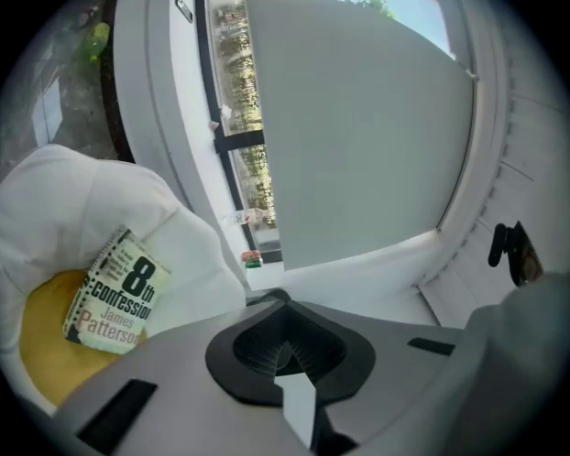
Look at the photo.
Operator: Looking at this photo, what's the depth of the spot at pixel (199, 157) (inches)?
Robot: 18.3 in.
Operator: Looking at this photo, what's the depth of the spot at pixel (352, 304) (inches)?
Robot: 57.9 in.
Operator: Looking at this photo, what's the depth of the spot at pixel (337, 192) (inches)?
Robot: 30.1 in.
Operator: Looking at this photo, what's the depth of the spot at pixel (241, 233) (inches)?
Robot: 37.4 in.
